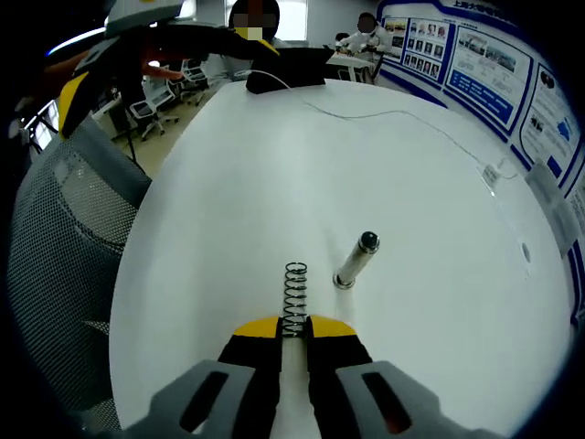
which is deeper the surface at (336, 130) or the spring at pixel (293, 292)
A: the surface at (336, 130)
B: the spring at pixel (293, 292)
A
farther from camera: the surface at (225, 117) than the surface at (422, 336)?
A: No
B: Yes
B
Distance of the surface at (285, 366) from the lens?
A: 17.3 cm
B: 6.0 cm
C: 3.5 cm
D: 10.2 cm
D
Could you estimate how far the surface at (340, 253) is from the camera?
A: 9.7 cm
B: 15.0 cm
B
